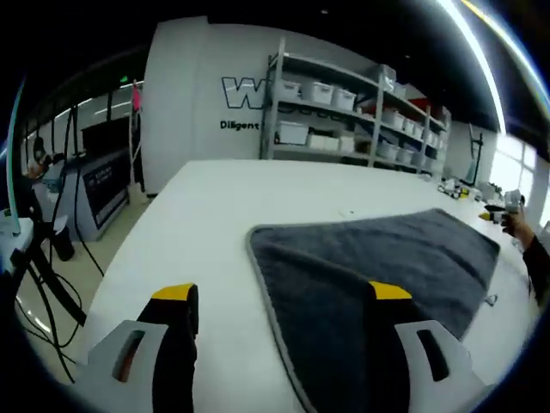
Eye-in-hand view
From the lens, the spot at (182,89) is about 69.1 inches away.
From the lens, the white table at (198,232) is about 11.3 inches away.
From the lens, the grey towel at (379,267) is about 8.9 inches away.
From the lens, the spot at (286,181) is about 23.3 inches away.
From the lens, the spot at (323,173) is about 29.8 inches away.
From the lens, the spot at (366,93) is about 94.9 inches away.
